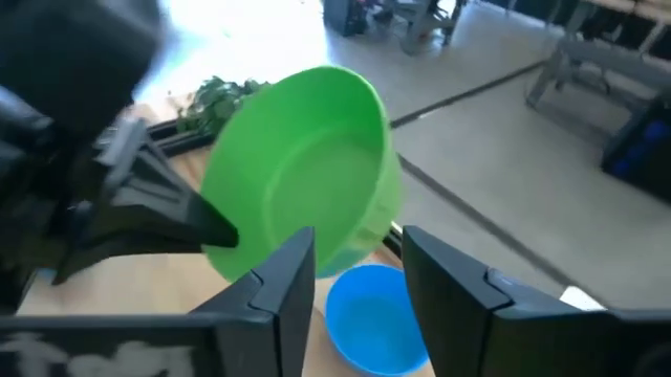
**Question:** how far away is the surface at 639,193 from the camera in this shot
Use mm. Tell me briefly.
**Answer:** The camera is separated from the surface at 639,193 by 2037 mm.

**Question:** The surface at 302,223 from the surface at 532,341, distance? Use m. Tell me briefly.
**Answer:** The surface at 302,223 and the surface at 532,341 are 0.163 m apart.

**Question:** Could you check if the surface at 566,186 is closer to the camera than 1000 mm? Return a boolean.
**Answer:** false

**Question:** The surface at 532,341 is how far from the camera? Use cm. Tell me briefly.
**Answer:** The surface at 532,341 sits 5.1 cm from the camera.

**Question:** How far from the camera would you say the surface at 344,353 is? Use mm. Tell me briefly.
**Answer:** The surface at 344,353 appears at a camera distance of 334 mm.

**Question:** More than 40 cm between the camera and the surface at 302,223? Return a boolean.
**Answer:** false

